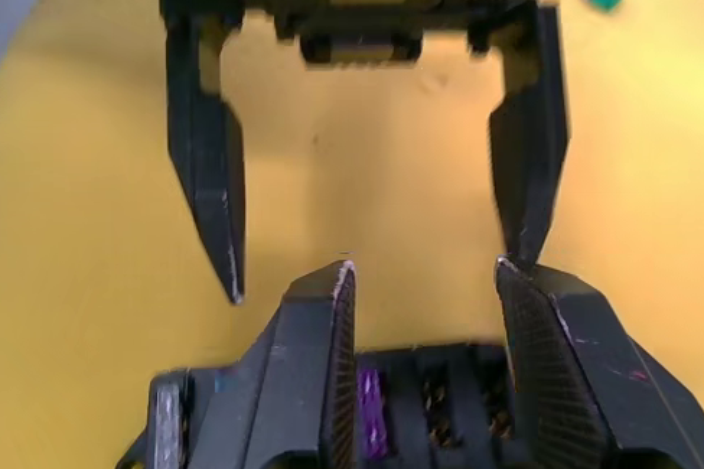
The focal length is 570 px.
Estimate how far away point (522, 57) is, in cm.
15.6
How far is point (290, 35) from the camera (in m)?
0.16
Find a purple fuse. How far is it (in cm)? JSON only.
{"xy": [368, 378], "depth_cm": 14.2}
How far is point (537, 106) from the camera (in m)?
0.15
